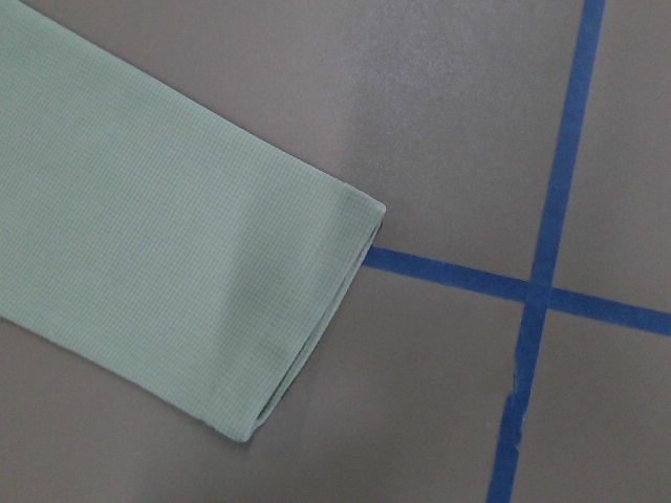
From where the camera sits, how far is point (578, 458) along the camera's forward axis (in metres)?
0.211

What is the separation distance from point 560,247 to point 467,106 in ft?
0.260

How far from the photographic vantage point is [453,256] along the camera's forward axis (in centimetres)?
22.3

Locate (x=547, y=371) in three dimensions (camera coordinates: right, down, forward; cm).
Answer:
(9.4, 5.4, 21.6)

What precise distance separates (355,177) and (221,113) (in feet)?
0.238

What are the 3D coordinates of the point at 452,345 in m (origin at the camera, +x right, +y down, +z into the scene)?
(0.052, 0.043, 0.219)

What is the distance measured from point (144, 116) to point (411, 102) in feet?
0.425

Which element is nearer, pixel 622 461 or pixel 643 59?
pixel 622 461

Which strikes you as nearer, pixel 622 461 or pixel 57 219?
pixel 622 461

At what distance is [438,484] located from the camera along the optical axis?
0.212 metres

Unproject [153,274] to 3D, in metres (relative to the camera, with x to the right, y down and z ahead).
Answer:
(-0.086, 0.011, 0.227)

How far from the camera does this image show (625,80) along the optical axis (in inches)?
9.08

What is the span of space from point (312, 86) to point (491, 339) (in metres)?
0.145

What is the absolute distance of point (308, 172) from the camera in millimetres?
229

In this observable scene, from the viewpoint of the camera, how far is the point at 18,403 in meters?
0.222

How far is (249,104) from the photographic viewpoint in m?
0.235

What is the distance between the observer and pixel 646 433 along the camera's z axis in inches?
8.34

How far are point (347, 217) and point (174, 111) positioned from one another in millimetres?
99

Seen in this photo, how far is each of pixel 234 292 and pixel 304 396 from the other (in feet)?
0.187

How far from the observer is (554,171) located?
8.90 inches
